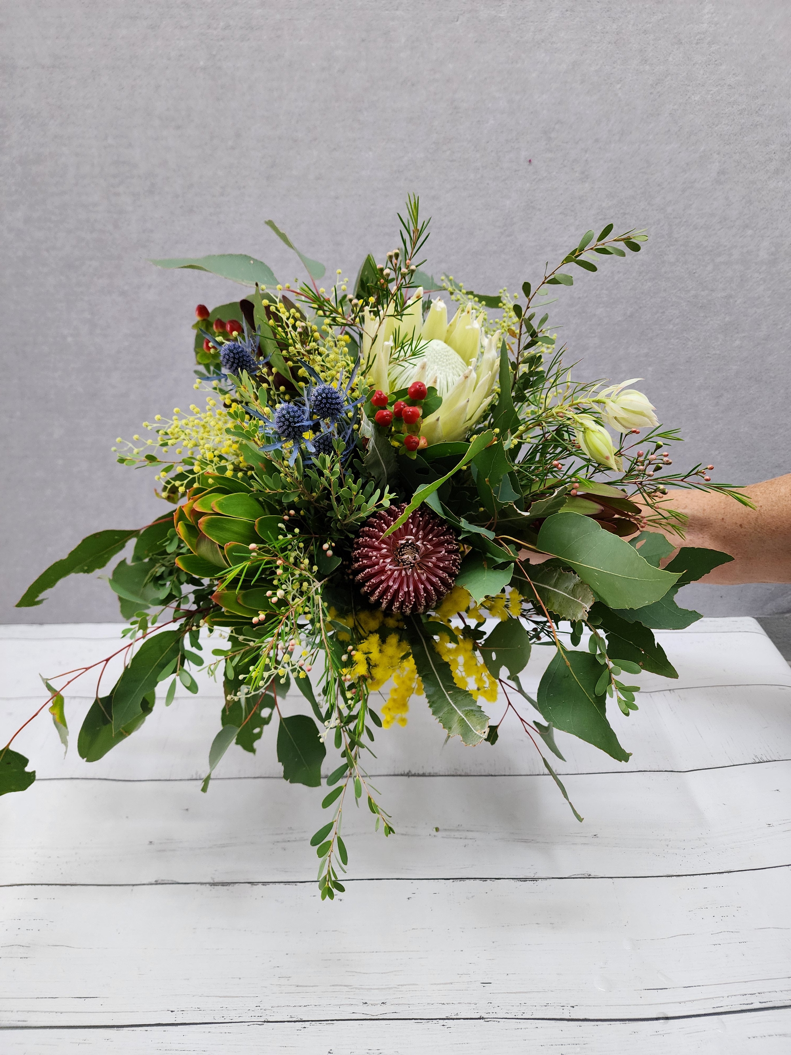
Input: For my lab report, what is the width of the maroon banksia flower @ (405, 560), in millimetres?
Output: 74 mm.
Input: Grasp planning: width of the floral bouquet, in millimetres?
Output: 473 mm.
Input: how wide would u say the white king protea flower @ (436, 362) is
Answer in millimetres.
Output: 110 mm.
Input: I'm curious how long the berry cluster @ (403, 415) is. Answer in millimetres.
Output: 49 mm.
